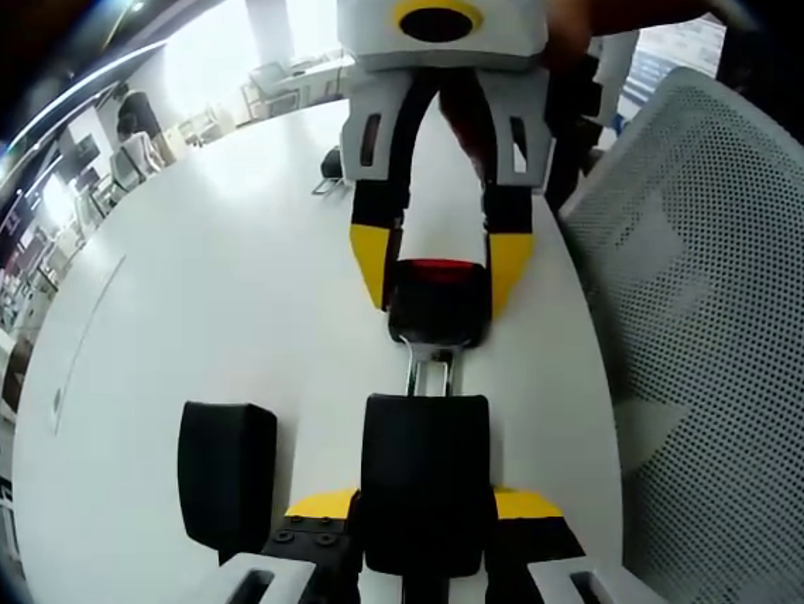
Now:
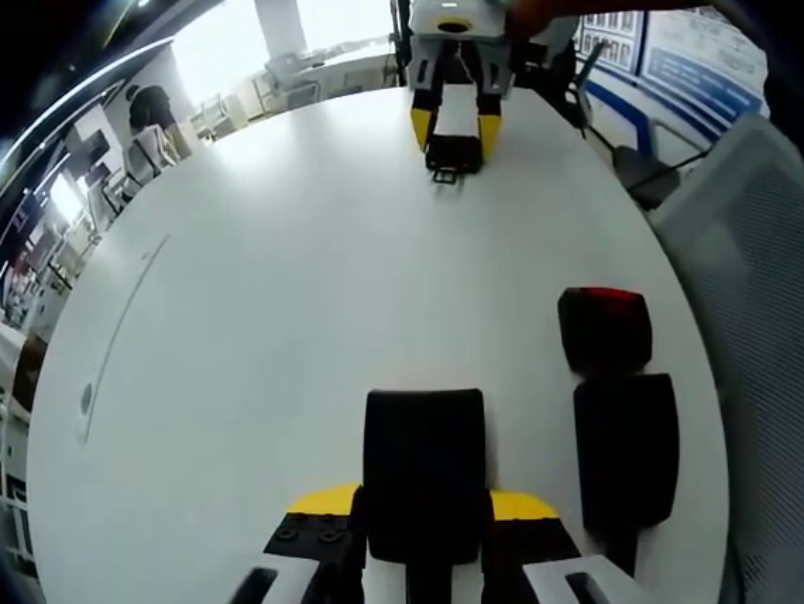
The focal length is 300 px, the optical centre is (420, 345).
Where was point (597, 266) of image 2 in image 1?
hidden
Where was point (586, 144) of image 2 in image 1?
hidden
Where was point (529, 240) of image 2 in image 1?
hidden
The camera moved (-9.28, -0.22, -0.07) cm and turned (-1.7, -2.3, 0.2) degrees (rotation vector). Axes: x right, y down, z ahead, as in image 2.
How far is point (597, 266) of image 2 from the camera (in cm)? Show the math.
Same point in image 1: hidden, so can't triangulate
Depth ≈ 18.2 cm
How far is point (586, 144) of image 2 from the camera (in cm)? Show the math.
Same point in image 1: hidden, so can't triangulate
Depth ≈ 27.6 cm
